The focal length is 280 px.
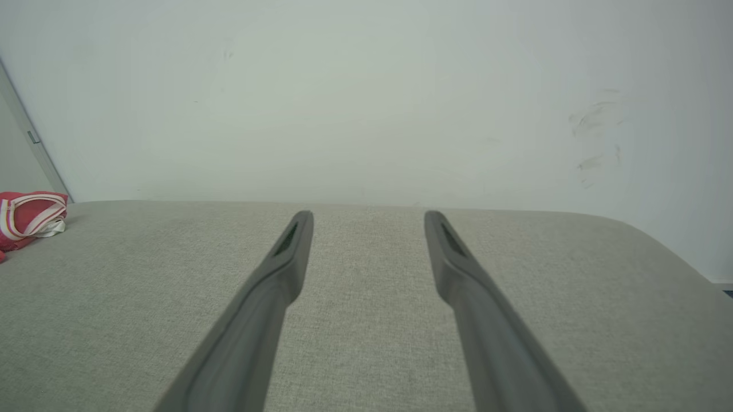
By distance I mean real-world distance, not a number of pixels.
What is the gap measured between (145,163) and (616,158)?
1.089 metres

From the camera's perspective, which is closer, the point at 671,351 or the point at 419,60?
the point at 671,351

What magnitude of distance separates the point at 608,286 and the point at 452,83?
0.414m

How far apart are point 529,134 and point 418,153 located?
22.0 centimetres

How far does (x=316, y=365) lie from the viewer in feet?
0.682

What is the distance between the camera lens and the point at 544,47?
0.484 m

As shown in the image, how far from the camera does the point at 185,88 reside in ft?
2.006

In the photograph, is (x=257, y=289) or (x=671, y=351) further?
(x=671, y=351)

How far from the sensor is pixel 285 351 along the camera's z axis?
0.219 m

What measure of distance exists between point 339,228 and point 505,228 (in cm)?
22.8

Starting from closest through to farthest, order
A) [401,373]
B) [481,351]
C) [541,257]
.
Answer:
1. [481,351]
2. [401,373]
3. [541,257]

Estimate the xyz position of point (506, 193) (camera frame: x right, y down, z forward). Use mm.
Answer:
(308, -20, 607)

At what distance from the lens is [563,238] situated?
0.354 m

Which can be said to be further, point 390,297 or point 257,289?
point 390,297

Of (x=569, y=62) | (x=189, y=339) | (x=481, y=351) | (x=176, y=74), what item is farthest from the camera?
(x=176, y=74)

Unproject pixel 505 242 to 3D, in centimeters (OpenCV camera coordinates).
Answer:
(17.5, 5.1, 34.6)

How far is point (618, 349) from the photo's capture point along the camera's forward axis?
0.211 meters

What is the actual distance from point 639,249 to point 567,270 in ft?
0.429

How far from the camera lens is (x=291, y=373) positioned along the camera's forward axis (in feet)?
0.667

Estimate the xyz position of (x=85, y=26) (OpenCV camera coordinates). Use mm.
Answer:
(-626, -391, 582)

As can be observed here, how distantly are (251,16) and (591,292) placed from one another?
0.685 metres

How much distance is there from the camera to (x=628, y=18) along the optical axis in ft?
1.462

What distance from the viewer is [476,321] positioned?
65 mm
